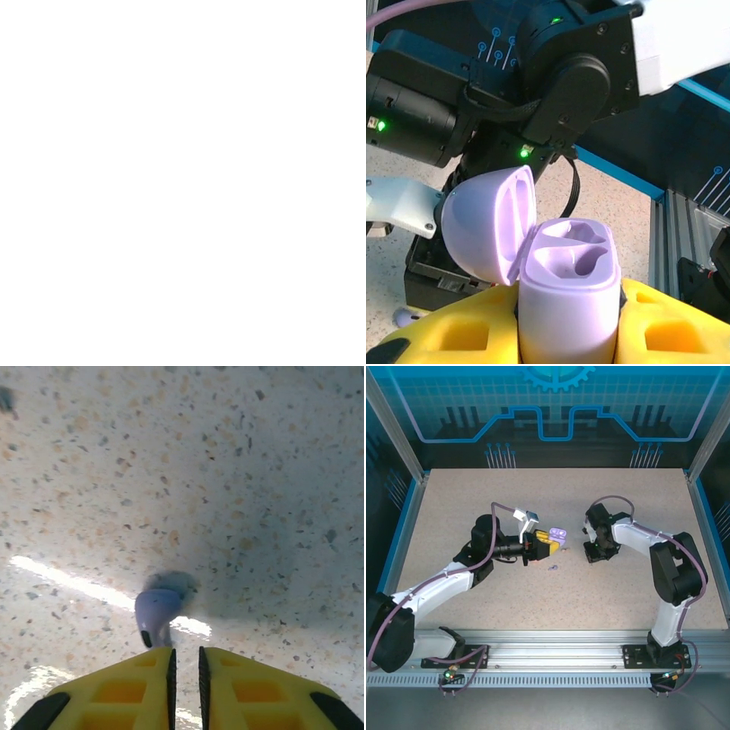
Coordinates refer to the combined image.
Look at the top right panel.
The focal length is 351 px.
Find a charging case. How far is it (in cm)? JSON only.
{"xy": [568, 291], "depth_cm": 6.1}
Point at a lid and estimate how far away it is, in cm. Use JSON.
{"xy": [488, 228], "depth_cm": 6.6}
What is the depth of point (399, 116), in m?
0.193
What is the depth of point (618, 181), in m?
0.689
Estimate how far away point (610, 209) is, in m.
0.598
